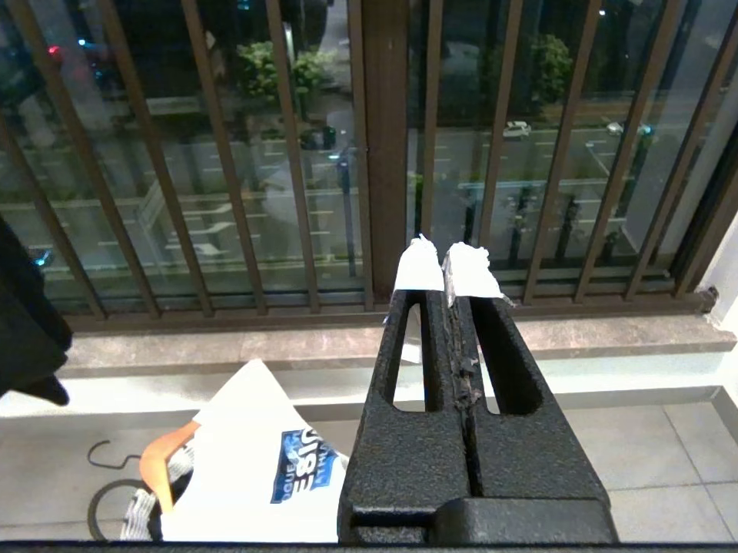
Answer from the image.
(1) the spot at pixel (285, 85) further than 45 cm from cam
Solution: yes
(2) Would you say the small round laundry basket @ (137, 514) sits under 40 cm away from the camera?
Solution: no
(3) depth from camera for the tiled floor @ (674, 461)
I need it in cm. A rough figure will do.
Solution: 118 cm
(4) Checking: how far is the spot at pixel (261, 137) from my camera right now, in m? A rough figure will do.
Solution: 0.93 m
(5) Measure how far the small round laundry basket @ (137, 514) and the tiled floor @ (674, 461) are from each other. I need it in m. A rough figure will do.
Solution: 1.19 m
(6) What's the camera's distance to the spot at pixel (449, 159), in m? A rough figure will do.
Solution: 0.95 m
